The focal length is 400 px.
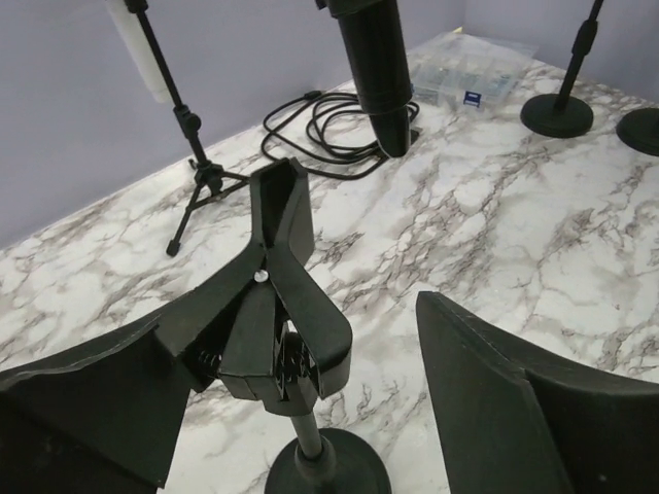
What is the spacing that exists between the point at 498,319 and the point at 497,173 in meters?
0.249

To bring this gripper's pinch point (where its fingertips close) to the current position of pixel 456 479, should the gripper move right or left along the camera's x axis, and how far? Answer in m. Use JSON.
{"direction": "right", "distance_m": 0.040}

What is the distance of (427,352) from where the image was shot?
5.38 inches

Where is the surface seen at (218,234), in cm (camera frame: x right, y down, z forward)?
(-15.8, -2.5, 56.3)

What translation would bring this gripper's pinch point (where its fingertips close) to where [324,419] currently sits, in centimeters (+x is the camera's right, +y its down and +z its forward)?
(-0.1, 14.4, 24.2)

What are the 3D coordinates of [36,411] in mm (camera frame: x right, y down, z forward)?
(-46, 25, 62)

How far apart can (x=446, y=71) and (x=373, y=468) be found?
0.715 m

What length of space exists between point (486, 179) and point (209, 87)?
45.6cm

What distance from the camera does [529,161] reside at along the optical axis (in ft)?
1.981

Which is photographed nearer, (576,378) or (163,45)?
(576,378)

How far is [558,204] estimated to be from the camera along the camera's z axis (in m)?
0.544

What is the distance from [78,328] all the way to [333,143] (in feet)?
1.491

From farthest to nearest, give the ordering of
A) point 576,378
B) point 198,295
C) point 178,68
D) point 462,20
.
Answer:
point 462,20
point 178,68
point 198,295
point 576,378

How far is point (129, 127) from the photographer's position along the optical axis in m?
0.605

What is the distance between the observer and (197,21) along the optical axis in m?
0.576

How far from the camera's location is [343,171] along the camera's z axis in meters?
0.624

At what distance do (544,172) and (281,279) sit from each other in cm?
56.9

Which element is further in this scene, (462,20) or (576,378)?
(462,20)

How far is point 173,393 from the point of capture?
0.382ft

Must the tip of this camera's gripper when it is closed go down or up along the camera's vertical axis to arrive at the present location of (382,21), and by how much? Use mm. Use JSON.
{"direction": "up", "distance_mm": 134}

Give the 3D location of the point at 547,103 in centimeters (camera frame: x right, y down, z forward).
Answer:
(36.2, -25.0, 67.3)

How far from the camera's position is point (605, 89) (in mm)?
707

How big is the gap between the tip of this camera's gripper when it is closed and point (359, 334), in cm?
30.8

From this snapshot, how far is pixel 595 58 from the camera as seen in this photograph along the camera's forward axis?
743mm

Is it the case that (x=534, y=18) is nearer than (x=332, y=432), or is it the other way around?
(x=332, y=432)

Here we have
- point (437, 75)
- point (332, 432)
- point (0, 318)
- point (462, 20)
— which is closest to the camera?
point (332, 432)

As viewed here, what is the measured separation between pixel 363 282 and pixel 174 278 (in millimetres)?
244
